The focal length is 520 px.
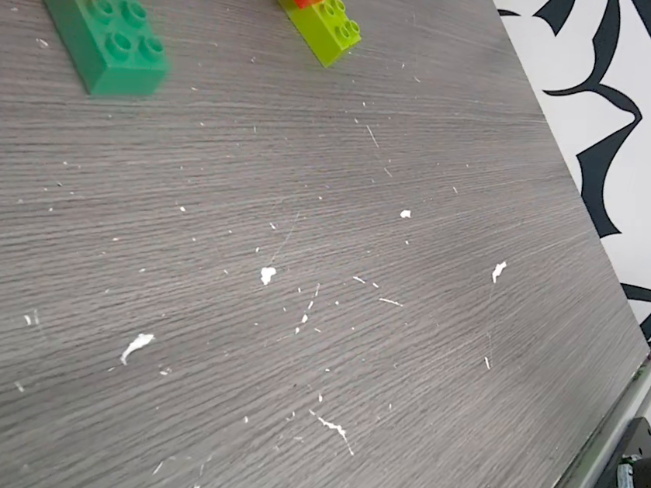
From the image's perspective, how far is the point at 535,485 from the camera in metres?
0.344

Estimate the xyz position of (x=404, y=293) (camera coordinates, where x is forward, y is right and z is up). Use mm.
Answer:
(332, 52, -31)

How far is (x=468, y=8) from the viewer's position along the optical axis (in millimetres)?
634

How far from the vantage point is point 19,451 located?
166 millimetres

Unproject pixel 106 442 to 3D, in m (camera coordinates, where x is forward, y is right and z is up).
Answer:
(0.182, -0.077, -0.066)

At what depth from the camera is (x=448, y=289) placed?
368mm

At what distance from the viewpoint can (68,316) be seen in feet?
0.633

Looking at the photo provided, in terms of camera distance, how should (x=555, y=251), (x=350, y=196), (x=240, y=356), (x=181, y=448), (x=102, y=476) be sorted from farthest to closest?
1. (x=555, y=251)
2. (x=350, y=196)
3. (x=240, y=356)
4. (x=181, y=448)
5. (x=102, y=476)

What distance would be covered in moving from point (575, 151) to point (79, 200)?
0.678 metres

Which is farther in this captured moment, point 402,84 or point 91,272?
point 402,84

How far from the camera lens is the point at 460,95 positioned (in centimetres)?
51.4

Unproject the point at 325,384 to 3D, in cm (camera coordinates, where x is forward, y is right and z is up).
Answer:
(25.9, 0.1, -6.7)

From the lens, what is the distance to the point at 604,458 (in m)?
0.413

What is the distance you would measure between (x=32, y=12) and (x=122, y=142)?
61 millimetres

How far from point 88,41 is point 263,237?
0.360ft

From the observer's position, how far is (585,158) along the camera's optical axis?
0.708m

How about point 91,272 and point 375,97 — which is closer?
point 91,272

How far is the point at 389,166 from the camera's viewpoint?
0.382m

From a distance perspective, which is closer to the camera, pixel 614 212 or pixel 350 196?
pixel 350 196

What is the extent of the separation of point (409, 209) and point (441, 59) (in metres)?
0.209

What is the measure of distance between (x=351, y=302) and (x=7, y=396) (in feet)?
0.571

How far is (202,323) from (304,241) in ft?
0.270

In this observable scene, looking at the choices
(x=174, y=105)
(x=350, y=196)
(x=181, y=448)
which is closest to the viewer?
(x=181, y=448)
